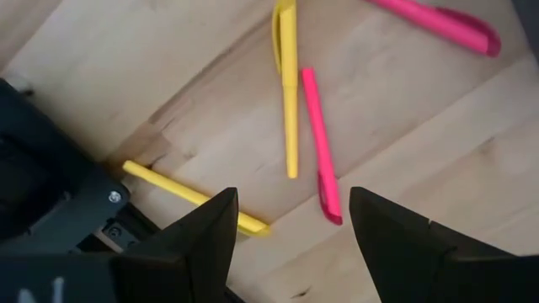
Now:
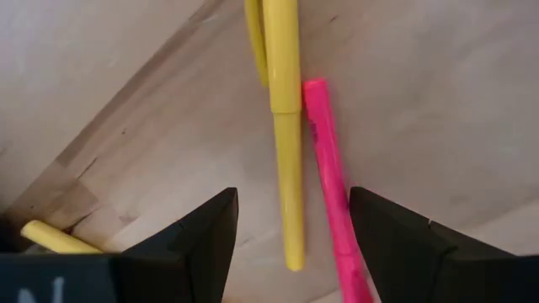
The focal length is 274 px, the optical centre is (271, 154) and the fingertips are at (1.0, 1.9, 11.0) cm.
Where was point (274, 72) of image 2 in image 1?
[285, 65]
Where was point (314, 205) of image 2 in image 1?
[305, 136]
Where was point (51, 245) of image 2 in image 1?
[142, 174]
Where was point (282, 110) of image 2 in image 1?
[289, 84]
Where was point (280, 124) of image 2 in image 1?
[287, 92]
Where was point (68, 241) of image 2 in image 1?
[151, 173]
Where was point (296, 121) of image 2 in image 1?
[295, 91]
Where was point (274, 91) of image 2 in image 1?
[285, 75]
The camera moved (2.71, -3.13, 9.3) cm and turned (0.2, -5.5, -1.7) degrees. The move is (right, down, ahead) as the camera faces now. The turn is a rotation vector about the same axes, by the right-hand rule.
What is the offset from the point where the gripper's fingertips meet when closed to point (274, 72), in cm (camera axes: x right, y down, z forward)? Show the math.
In image 1: (285, 65)
Lens distortion: small
Corrected for the turn = (285, 65) rotated by (-0.2, 5.5, 1.7) degrees = (314, 66)
Parallax in x = 314 - 274 = 40 px
Pixels from centre = 314 - 271 = 43 px
Depth = (focal length × move right - pixels from centre × move ahead) / parallax = (274 × 2.71 - 43 × 9.3) / 40 = (742.54 - 399.9) / 40 = 342.64 / 40 = 8.6 cm
Right of the camera = (x - centre x) × depth / focal length = (274 - 271) × 8.6 / 274 = 0.1 cm
Down from the camera = (y - centre y) × depth / focal length = (72 - 154) × 8.6 / 274 = -2.6 cm
From the fingertips = (right, down, depth) - fingertips = (0.1, -2.6, 8.6) - (1.0, 1.9, 11.0) = (-0.9, -4.5, -2.4) cm
Would closing now pinch that exact spot? no
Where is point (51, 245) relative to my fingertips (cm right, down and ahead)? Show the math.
In image 1: (142, 174)
Lens distortion: small
Corrected for the turn = (142, 174) rotated by (-0.2, 5.5, 1.7) degrees = (172, 171)
Parallax in x = 172 - 51 = 121 px
Pixels from centre = 172 - 271 = -99 px
Depth = (focal length × move right - pixels from centre × move ahead) / parallax = (274 × 2.71 - (-99) × 9.3) / 121 = (742.54 - (-920.7)) / 121 = 1663.24 / 121 = 13.7 cm
Right of the camera ≈ -11.2 cm
Down from the camera ≈ 4.6 cm
From the fingertips = (right, down, depth) - fingertips = (-11.2, 4.6, 13.7) - (1.0, 1.9, 11.0) = (-12.2, 2.7, 2.7) cm
Would closing now pinch that exact spot? no
